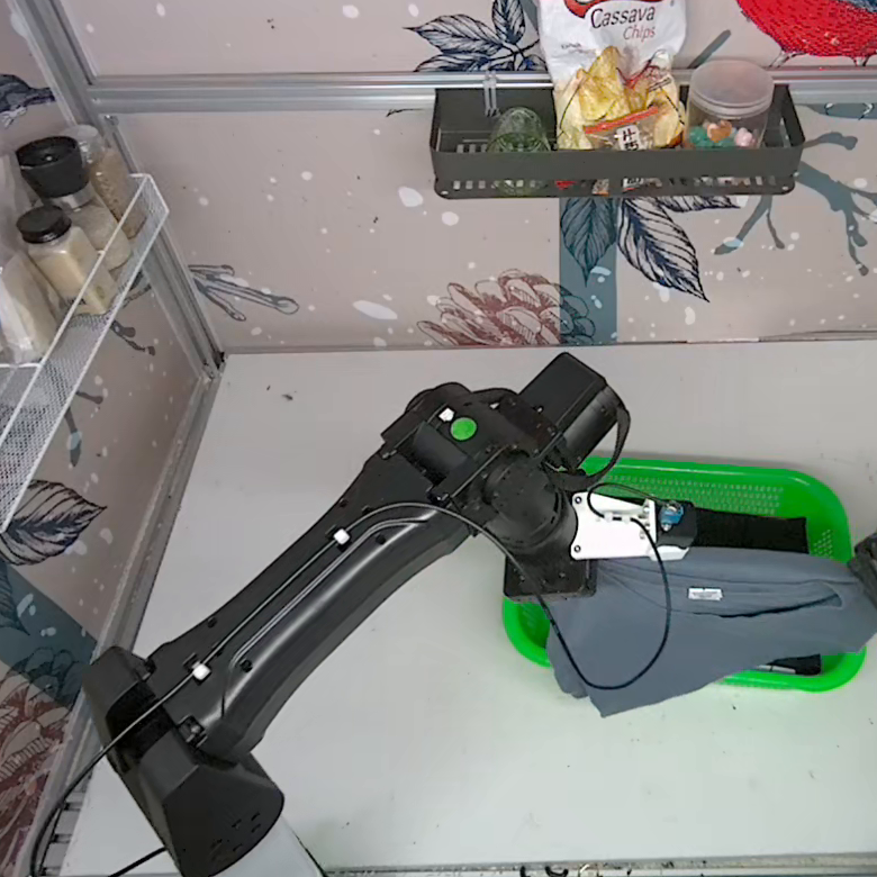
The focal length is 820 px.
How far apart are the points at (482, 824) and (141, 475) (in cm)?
69.1
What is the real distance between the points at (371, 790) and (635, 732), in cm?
27.9
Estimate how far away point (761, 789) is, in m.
0.829
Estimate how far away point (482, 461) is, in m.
0.468
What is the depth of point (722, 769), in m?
0.847
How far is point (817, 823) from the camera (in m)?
0.818
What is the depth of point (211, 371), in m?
1.265
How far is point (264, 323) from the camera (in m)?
1.240
